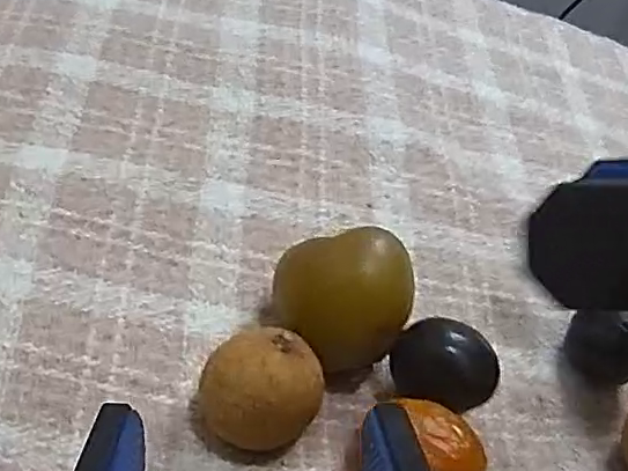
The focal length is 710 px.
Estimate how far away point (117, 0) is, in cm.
22.7
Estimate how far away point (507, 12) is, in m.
0.305
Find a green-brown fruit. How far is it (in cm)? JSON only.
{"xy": [344, 294], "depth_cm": 14.9}
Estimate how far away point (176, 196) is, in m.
0.182
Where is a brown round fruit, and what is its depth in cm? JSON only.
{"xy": [263, 392], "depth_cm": 13.5}
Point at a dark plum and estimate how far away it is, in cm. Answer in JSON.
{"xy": [448, 363], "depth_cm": 14.9}
